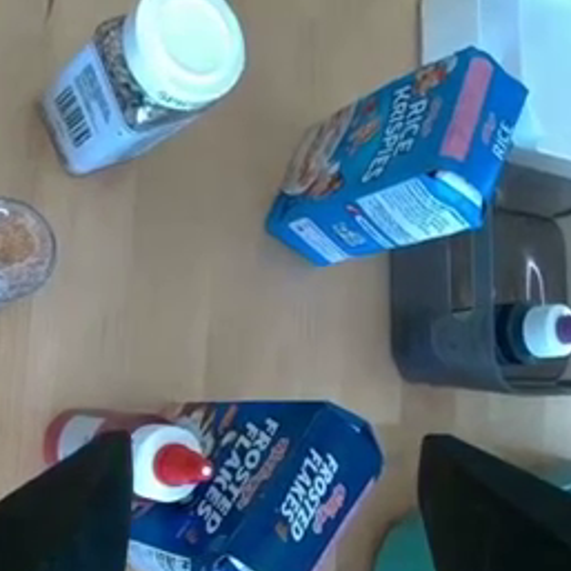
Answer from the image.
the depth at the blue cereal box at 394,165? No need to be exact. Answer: roughly 0.32 meters
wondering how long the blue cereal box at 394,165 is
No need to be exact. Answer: roughly 0.14 meters
